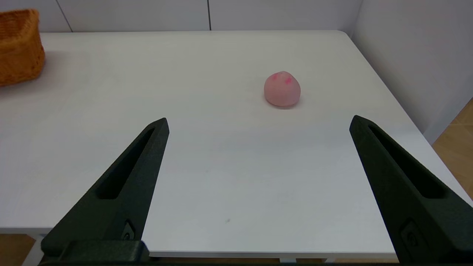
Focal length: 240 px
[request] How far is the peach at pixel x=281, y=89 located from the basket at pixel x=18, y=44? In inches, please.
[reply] Looks like 18 in.
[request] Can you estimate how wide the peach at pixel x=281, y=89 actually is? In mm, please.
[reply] About 60 mm across.
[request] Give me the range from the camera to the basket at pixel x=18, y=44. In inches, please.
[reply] The basket at pixel x=18, y=44 sits about 16 in away.
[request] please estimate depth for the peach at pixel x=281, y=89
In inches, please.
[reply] Roughly 15 in.
